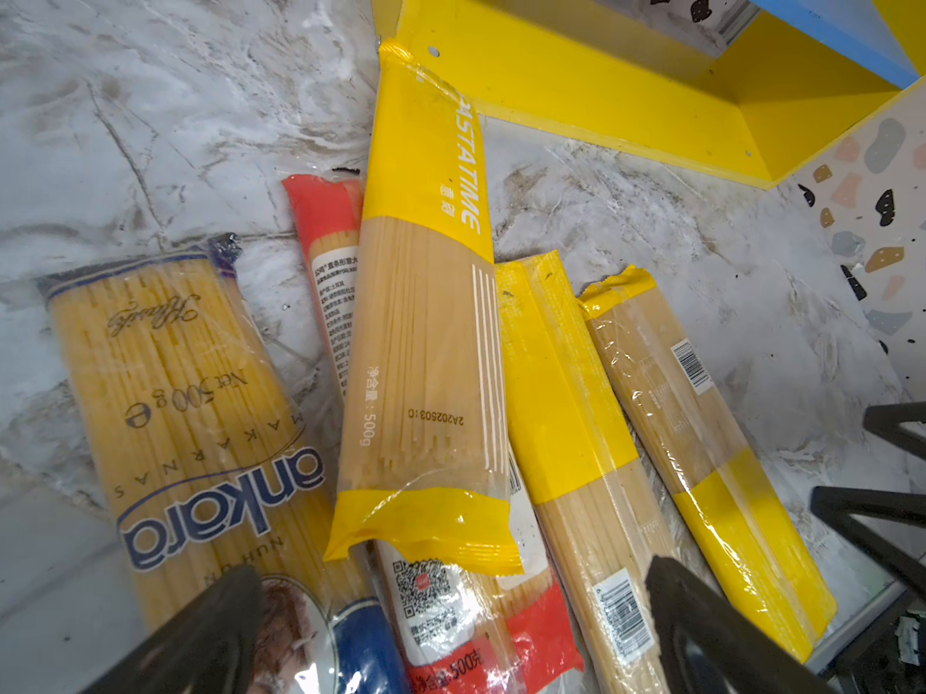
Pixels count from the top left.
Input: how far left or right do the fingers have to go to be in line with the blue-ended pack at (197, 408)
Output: The side offset from the fingertips to the blue-ended pack at (197, 408) works out to 4.1 in left.
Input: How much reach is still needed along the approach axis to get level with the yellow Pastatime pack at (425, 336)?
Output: In the pointing direction, the distance still to close between the jaws and the yellow Pastatime pack at (425, 336) is 4.3 in.
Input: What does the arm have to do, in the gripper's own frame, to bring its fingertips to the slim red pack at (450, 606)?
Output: In gripper coordinates, the offset from the fingertips to the slim red pack at (450, 606) is 0.1 in left, 3.3 in down and 2.1 in forward.
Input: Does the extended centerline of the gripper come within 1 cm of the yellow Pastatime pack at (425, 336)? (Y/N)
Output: N
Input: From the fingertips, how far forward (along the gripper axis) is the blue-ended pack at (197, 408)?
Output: The approach-axis offset between the TCP and the blue-ended pack at (197, 408) is 3.0 in.
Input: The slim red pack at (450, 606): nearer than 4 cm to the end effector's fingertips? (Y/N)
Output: N
